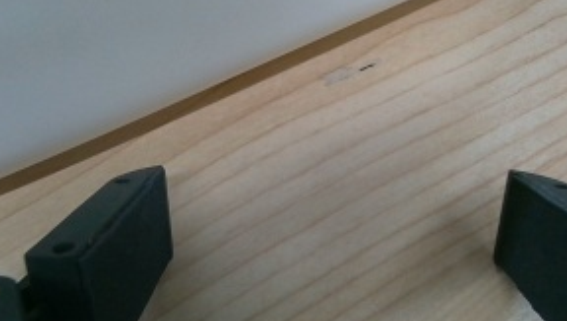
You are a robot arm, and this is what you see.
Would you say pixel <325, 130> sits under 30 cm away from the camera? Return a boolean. true
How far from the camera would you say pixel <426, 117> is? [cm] 12.1 cm
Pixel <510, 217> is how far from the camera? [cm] 8.1 cm
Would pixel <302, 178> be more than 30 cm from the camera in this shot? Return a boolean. false
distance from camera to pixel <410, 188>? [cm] 11.0 cm
